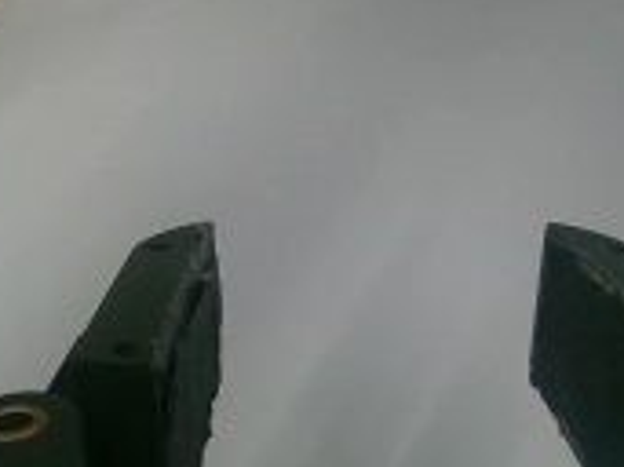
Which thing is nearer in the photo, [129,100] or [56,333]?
[56,333]

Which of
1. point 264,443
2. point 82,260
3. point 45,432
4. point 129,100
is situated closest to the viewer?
point 45,432

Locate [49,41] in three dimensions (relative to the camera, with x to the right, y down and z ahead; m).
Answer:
(-0.079, -0.057, 0.236)

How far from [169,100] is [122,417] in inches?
6.39

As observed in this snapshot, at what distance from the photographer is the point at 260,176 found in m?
0.21

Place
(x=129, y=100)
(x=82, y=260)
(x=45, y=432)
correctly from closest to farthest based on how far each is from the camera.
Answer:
(x=45, y=432)
(x=82, y=260)
(x=129, y=100)

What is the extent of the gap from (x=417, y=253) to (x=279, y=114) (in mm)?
58

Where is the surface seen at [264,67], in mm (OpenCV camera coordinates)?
(-14, -49, 233)

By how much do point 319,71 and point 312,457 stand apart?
4.53 inches

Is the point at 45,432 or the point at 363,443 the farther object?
the point at 363,443

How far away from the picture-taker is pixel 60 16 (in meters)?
0.24

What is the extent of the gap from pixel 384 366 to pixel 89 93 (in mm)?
115

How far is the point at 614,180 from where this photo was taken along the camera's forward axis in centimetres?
21.5

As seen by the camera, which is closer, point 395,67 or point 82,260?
point 82,260

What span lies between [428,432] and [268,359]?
0.04 meters

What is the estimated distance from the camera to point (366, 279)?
0.20 metres

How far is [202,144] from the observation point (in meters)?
0.22

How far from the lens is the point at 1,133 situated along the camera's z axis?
0.710 ft

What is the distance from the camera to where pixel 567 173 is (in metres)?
0.22

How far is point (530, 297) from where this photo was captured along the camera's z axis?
0.19 m

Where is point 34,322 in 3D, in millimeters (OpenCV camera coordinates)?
(-65, 21, 186)

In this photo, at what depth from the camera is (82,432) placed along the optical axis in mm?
69

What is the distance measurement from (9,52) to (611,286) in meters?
0.20
